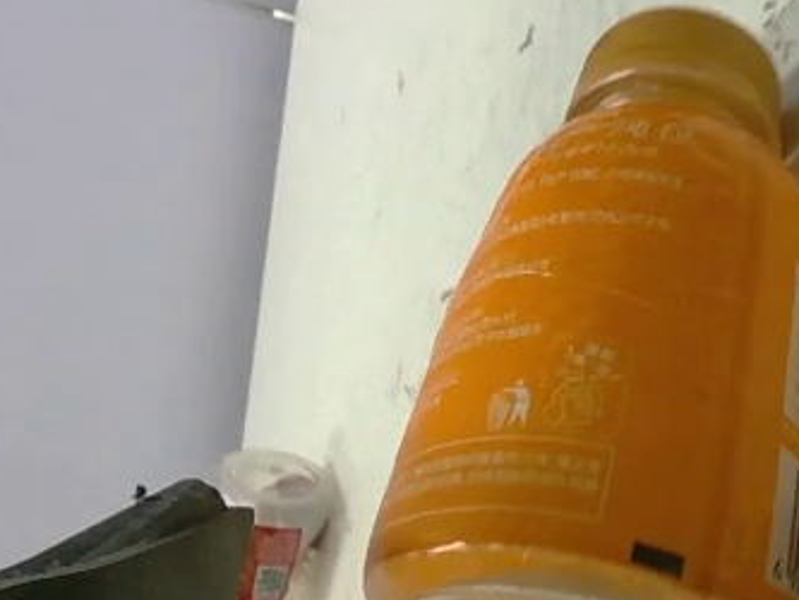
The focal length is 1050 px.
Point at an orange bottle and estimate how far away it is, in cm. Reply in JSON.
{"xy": [593, 541], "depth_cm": 12.4}
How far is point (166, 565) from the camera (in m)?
0.120
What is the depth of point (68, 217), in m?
0.737
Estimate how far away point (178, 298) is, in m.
0.758
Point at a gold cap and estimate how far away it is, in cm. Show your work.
Location: (677, 49)
Endpoints: (587, 55), (779, 85)
Size in the image = sqrt((779 - 587)^2 + (85 - 55)^2) = 194 px
True size ≈ 3.5 cm
Distance = focal length * true size / size in the image = 1050 * 3.5 / 194 = 18.9 cm
